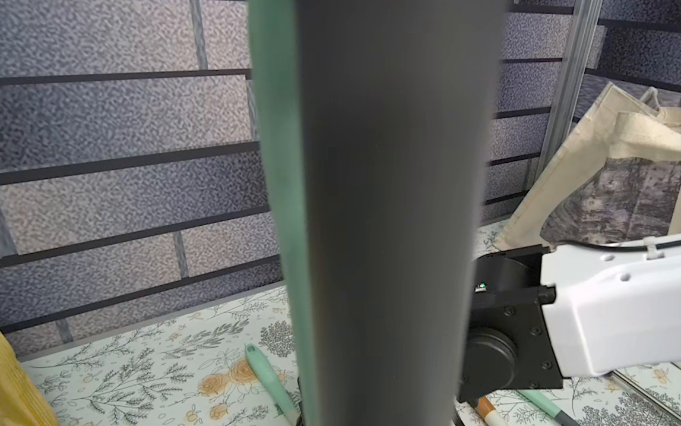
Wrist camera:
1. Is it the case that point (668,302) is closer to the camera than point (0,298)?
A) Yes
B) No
A)
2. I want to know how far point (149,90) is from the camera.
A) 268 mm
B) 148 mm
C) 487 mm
C)
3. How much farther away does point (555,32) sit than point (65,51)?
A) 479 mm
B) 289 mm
B)
